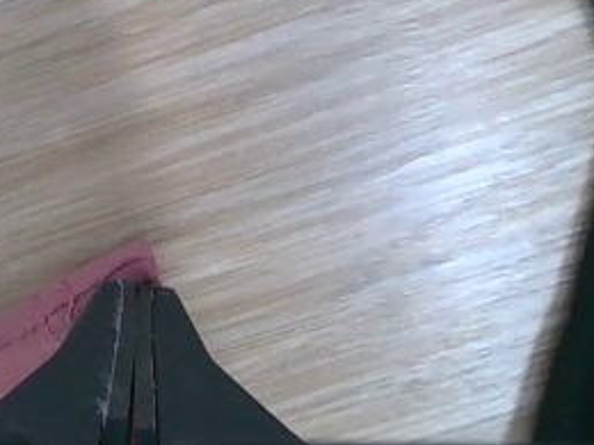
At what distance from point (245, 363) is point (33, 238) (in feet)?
0.144

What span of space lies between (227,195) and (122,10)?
1.41 inches

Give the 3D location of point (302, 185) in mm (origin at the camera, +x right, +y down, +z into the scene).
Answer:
(0, -6, 155)

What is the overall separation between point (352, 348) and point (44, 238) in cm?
5.8

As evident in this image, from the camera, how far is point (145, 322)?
123 mm

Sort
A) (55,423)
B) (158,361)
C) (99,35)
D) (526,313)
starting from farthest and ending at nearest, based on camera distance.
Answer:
(526,313), (99,35), (158,361), (55,423)

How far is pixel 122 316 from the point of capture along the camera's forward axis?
0.126 metres

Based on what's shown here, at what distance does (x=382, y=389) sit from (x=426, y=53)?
60 millimetres

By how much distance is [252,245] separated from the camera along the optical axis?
15.6 centimetres

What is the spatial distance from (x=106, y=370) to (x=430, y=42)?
0.267 ft

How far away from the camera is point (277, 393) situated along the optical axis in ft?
0.535

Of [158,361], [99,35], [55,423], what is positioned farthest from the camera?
[99,35]

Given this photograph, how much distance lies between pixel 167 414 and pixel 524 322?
92 millimetres

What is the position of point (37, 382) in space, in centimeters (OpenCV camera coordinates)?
(-2.9, 1.8, 9.7)

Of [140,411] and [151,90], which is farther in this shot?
[151,90]

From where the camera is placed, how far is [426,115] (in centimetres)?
15.5

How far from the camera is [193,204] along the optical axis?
153 millimetres

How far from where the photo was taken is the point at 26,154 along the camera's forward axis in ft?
0.482

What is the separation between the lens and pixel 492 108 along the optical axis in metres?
0.156

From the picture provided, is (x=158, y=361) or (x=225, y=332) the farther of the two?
(x=225, y=332)

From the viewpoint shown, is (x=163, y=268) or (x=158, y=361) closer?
(x=158, y=361)

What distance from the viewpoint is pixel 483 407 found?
0.169 metres

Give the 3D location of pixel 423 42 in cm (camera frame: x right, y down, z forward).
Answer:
(2.0, -3.0, 15.2)
